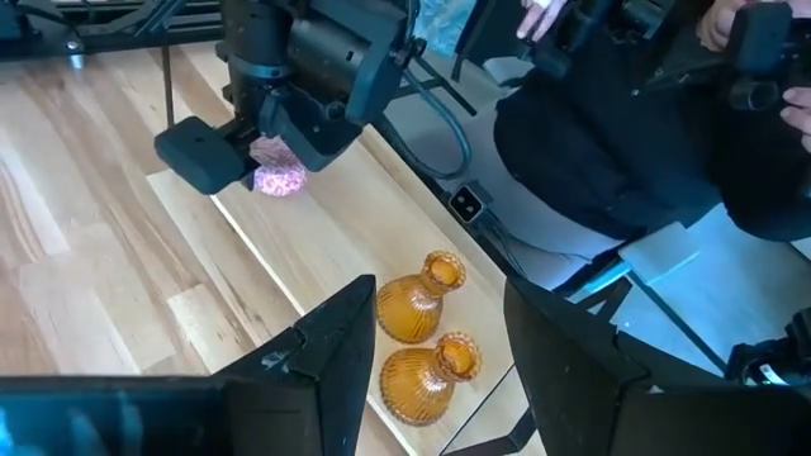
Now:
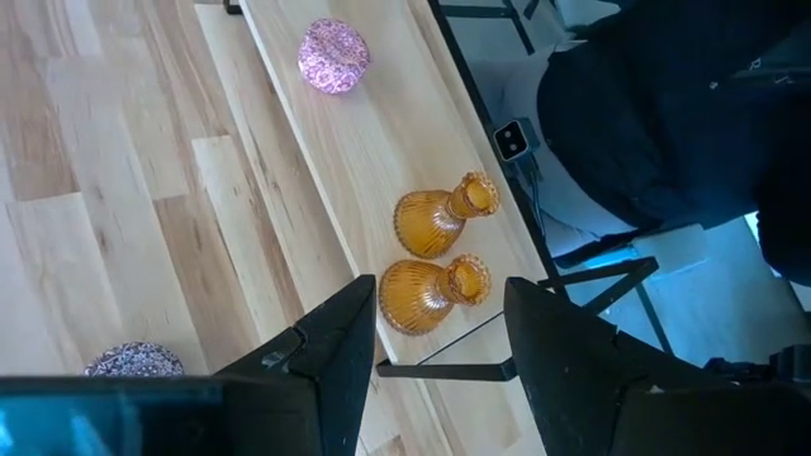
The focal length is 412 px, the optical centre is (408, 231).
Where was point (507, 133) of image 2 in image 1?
[460, 198]
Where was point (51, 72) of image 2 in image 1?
[23, 280]
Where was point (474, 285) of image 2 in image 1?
[466, 359]
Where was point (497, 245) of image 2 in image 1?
[483, 306]
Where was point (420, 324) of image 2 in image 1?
[430, 411]
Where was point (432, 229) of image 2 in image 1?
[414, 313]
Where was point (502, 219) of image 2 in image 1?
[480, 280]
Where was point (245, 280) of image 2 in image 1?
hidden
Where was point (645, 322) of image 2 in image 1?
[667, 322]
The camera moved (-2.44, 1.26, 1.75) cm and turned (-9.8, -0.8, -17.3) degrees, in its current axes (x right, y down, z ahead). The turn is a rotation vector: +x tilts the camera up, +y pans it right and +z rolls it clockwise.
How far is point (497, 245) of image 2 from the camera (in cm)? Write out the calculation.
In image 1: (483, 306)
Lens distortion: small
With the camera's turn undone = (483, 306) rotated by (9.8, 0.8, 17.3) degrees = (472, 255)
Parallax in x = 472 − 497 = -25 px
Pixels from centre = 472 − 408 = 64 px
Depth = (focal length × move right − pixels from centre × move ahead) ÷ parallax = (412 × (-2.44) − 64 × 1.75) ÷ (-25) = (-1005.28 − 112) ÷ (-25) = -1117.28 ÷ (-25) = 44.7 cm
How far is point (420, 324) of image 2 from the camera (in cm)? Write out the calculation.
In image 1: (430, 411)
Lens distortion: small
With the camera's turn undone = (430, 411) rotated by (9.8, 0.8, 17.3) degrees = (393, 332)
Parallax in x = 393 − 420 = -27 px
Pixels from centre = 393 − 408 = -15 px
Depth = (focal length × move right − pixels from centre × move ahead) ÷ parallax = (412 × (-2.44) − (-15) × 1.75) ÷ (-27) = (-1005.28 − (-26.25)) ÷ (-27) = -979.03 ÷ (-27) = 36.3 cm
